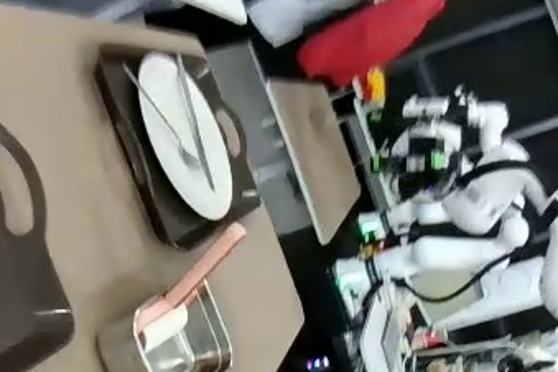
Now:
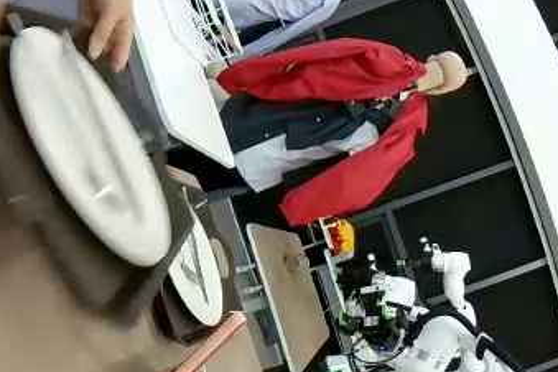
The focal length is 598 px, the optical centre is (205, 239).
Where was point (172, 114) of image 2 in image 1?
out of view
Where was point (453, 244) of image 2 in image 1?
[491, 91]
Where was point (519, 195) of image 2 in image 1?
[553, 43]
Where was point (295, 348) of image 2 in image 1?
[323, 212]
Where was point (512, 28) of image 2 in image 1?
out of view
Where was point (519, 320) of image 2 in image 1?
[555, 174]
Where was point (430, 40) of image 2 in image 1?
out of view
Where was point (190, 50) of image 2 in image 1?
out of view
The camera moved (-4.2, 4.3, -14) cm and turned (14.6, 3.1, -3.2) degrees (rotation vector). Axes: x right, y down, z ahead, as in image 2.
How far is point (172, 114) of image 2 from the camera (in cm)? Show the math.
Same point in image 1: out of view, so can't triangulate
Depth by eye ≈ 137.9 cm
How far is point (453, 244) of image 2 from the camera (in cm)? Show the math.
Same point in image 1: (491, 91)
Lens distortion: too large to triangulate
Depth by eye ≈ 414.1 cm
